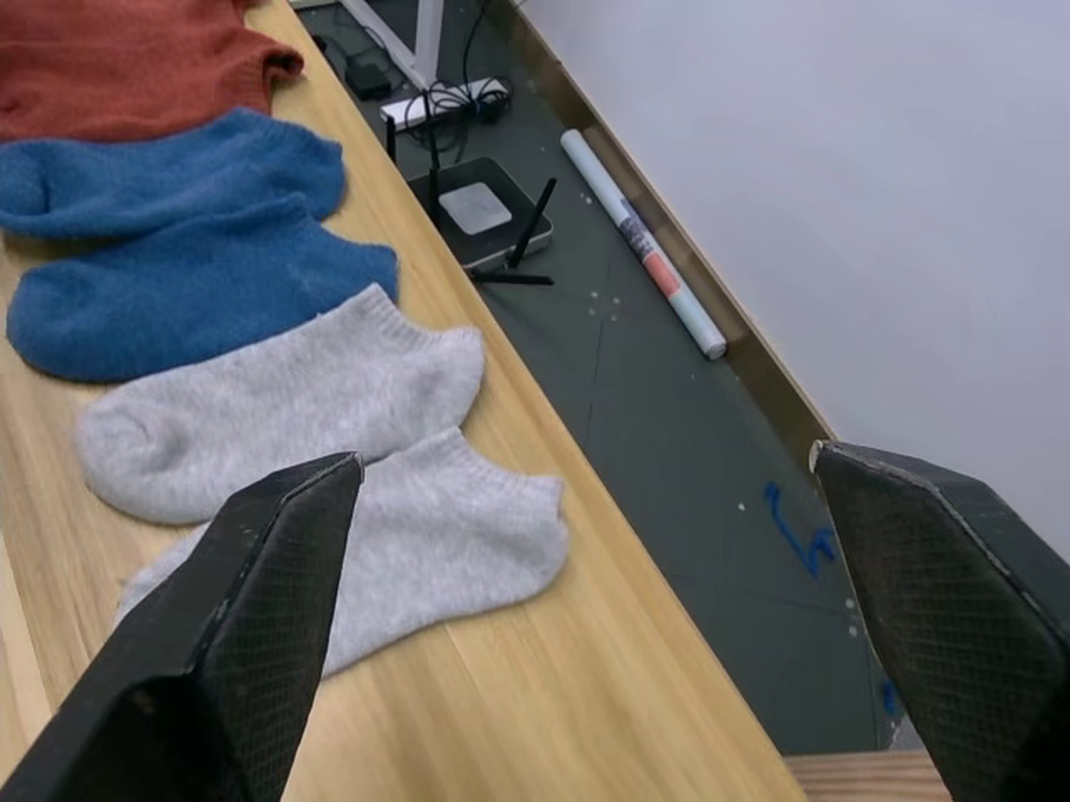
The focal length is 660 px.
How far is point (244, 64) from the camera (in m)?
0.423
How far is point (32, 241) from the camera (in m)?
0.345
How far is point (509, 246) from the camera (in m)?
1.170
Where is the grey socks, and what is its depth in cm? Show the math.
Position in the image: (286, 410)
Edge pixels: (90, 486), (477, 332)
Size in the image = sqrt((477 - 90)^2 + (486 - 332)^2) = 417 px
Real size ≈ 19.4 cm
Distance = focal length * real size / size in the image = 660 * 19.4 / 417 = 30.7 cm
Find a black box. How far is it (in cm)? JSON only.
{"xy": [480, 204], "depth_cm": 120.5}
